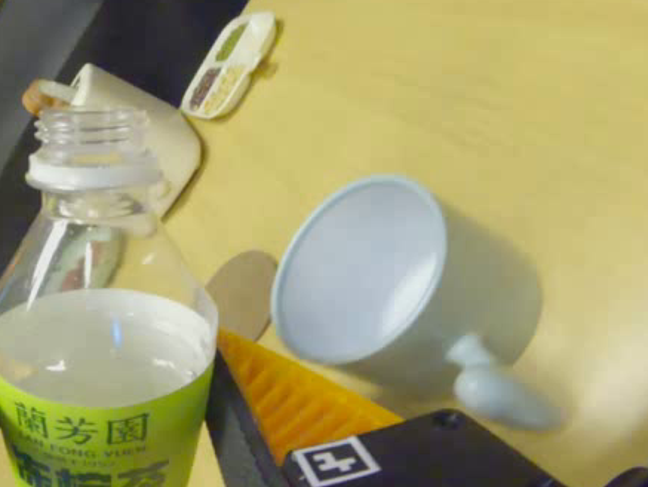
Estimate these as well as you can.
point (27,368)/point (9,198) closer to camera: point (27,368)
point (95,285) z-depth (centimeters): 10.0
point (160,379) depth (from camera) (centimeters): 10.5
